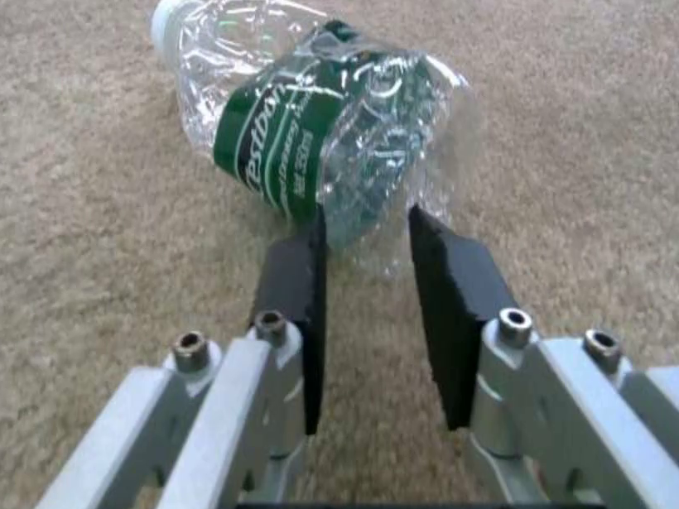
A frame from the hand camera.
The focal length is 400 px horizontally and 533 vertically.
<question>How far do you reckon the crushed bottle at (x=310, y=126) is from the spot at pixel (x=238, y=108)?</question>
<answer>Somewhere around 3.1 cm.</answer>
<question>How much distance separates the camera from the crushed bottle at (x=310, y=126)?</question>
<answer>It's roughly 13.2 cm from the lens.</answer>
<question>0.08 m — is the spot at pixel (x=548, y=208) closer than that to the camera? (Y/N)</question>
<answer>N</answer>
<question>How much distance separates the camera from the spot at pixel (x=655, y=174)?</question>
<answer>Around 19.5 cm.</answer>
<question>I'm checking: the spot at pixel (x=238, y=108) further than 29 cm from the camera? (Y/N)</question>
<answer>N</answer>
